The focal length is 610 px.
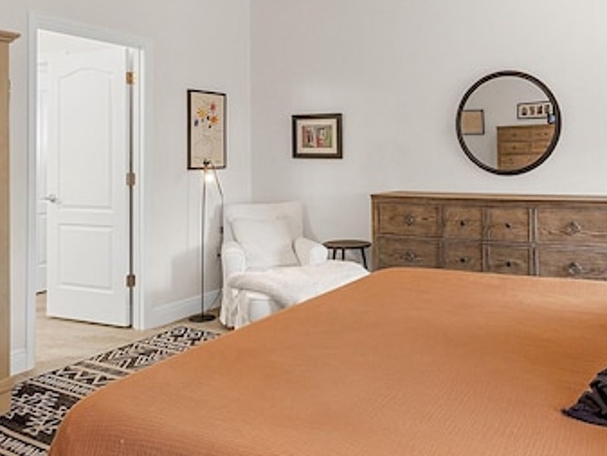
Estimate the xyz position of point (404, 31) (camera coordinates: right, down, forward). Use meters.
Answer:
(0.79, -1.53, 4.58)

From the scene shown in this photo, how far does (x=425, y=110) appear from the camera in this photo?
454 cm

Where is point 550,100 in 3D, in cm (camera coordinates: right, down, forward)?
(170, -88, 404)

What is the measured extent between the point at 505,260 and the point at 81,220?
127 inches

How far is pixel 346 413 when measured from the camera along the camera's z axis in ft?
4.29

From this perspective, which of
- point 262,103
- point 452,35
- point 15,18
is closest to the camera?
point 15,18

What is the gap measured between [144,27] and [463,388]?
3.81 metres

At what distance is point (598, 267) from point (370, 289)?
71.6 inches

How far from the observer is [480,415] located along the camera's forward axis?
128 centimetres

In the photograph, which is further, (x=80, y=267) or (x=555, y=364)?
(x=80, y=267)

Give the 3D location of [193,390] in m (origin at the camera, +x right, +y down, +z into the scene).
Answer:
(-0.25, 0.36, 1.45)

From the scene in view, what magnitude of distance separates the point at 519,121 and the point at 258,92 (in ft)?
7.62

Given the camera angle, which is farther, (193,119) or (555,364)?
(193,119)

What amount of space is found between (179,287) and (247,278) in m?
1.04

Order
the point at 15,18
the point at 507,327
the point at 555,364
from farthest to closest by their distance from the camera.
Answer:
the point at 15,18 > the point at 507,327 > the point at 555,364

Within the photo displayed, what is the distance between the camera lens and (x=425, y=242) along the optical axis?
410cm

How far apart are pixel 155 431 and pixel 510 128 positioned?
3590mm

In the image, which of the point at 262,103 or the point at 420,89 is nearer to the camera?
the point at 420,89

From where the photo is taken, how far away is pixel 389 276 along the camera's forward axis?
2.66 meters

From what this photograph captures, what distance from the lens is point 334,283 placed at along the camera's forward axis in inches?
161

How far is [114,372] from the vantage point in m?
3.76

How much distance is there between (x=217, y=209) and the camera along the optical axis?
5.19 m

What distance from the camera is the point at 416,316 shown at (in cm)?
205
